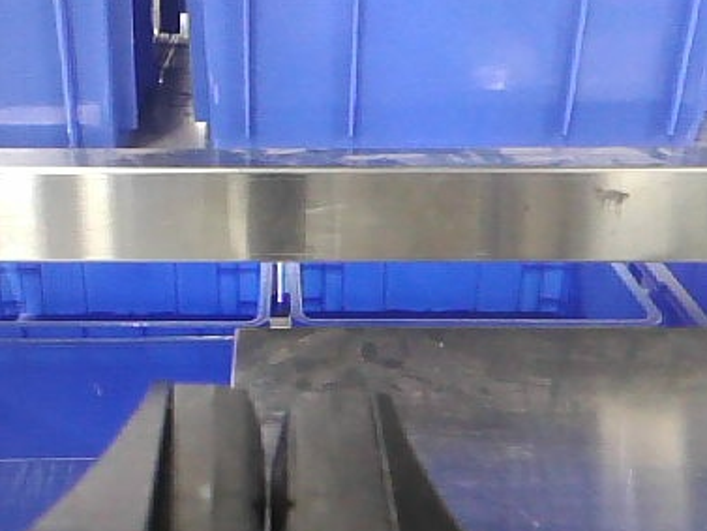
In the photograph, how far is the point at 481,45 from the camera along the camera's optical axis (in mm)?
562

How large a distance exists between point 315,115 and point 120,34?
13.2 centimetres

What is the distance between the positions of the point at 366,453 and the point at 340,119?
1.593 feet

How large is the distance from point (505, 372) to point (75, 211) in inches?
10.59

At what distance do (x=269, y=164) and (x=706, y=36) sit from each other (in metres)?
0.28

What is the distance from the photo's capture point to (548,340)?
1.960 ft

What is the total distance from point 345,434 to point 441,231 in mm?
460

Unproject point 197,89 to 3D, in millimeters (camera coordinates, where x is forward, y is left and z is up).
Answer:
(605, 103, 117)

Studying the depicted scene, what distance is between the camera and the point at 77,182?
20.82 inches

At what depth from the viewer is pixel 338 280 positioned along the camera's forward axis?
1293mm

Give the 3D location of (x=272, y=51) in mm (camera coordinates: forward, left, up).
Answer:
(562, 49, 131)

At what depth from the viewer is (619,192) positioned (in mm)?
550

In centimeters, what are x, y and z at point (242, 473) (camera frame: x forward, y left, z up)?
(10.1, 1.2, -2.3)

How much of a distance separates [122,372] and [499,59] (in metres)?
0.70

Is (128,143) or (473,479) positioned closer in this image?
(473,479)

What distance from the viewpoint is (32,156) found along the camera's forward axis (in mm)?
549

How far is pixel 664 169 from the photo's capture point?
1.795 feet

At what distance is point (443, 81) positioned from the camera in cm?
56.8

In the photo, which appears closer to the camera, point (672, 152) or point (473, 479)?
point (473, 479)

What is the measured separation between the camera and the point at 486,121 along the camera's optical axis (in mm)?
579
